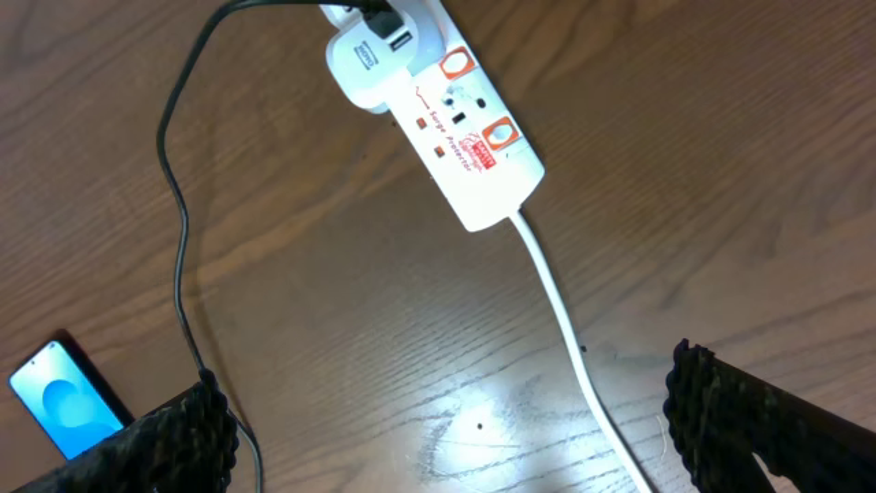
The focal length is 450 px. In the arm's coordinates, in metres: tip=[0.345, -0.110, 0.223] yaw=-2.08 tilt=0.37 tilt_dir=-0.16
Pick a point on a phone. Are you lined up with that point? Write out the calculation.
Phone: at (59, 385)
Where the gripper would land: (477, 266)
Gap right in the image ≈ -0.360 m
Gap up in the image ≈ -0.112 m
Image right, in the arm's axes = (cos(yaw), sin(yaw)) = (cos(-2.08), sin(-2.08)) = (-0.487, -0.873)
Image up, in the arm's axes = (-sin(yaw), cos(yaw)) = (0.873, -0.487)
Move = gap right × image right + gap up × image up = -0.360 × (-0.487, -0.873) + (-0.112) × (0.873, -0.487) = (0.078, 0.369) m
Goal = tip + move = (0.345, -0.110) + (0.078, 0.369) = (0.423, 0.259) m
Distance to move = √(0.078² + 0.369²) = 0.377 m
Lined up (within 0.02 m)? 0.377 ≥ 0.02, so no
